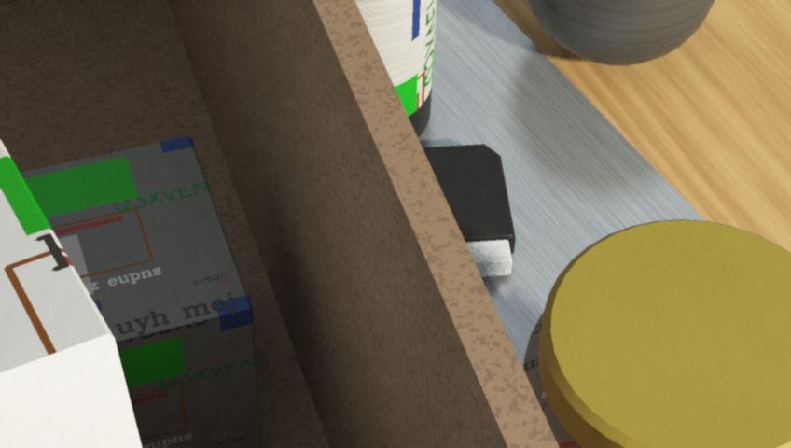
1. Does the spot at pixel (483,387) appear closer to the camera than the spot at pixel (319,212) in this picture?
yes
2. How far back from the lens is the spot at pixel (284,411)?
56.0 centimeters
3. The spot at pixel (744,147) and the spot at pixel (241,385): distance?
21.3 centimeters
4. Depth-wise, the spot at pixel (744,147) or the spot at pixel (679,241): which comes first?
the spot at pixel (679,241)
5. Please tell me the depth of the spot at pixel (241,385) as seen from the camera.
51.6 centimeters
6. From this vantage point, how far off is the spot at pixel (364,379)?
47.5 centimeters
